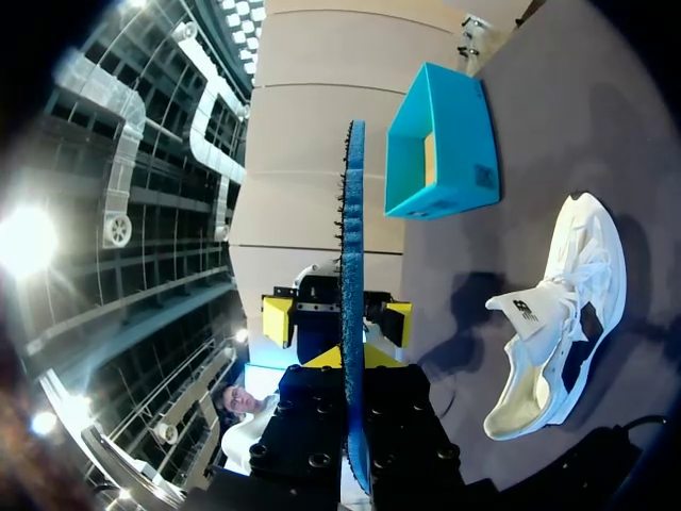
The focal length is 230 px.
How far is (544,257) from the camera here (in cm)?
23.9

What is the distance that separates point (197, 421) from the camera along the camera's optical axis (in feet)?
13.853

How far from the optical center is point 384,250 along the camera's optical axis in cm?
169.8

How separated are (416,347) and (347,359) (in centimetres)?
71.7

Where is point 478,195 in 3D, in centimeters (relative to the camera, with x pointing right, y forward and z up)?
(21.7, 34.2, 11.8)

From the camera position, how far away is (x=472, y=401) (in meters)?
0.353

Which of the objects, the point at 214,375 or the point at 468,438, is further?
the point at 214,375

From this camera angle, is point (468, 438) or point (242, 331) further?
point (242, 331)

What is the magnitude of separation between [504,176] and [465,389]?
442 mm

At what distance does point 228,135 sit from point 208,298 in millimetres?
5015

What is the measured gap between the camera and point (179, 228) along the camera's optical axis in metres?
4.642

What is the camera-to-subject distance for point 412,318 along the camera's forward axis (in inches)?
30.63

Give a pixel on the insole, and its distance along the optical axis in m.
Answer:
(351, 267), 0.076 m

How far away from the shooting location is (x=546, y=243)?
0.235m

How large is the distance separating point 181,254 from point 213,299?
1902 mm

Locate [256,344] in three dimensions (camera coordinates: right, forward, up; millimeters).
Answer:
(-966, 1941, -809)

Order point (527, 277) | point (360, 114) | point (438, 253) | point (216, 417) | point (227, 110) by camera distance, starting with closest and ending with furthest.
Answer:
point (527, 277) < point (438, 253) < point (360, 114) < point (227, 110) < point (216, 417)

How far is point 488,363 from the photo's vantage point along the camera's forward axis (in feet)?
1.109
